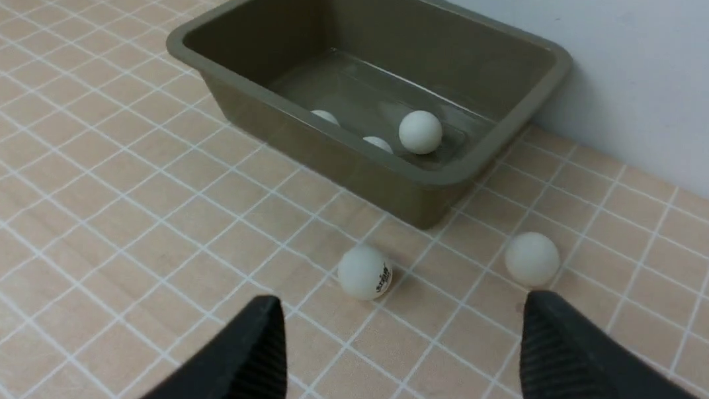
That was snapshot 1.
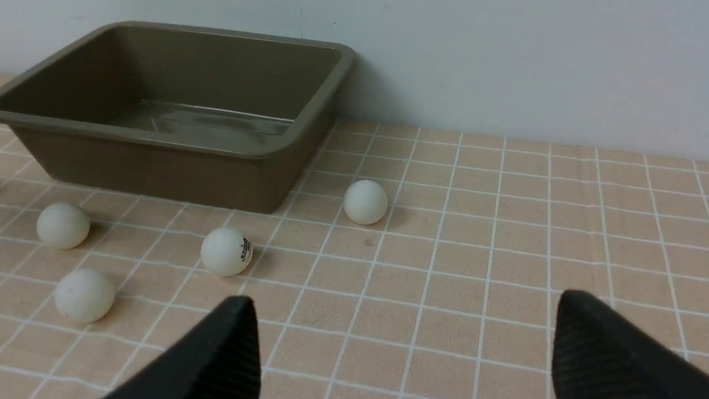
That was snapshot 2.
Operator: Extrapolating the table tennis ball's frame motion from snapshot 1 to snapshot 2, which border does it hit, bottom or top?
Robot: Top.
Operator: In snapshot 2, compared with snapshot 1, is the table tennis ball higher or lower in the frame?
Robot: Higher.
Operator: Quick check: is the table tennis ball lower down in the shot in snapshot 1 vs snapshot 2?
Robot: Yes.
